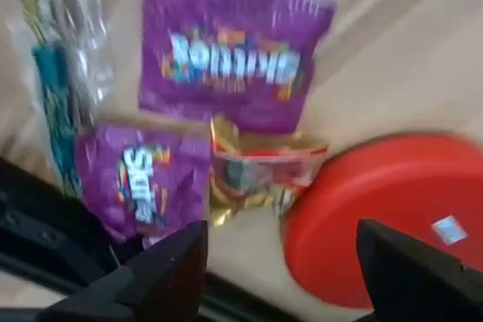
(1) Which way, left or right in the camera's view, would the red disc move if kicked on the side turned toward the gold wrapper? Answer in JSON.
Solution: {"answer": "right"}
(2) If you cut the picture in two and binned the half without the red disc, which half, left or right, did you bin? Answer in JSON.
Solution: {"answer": "left"}
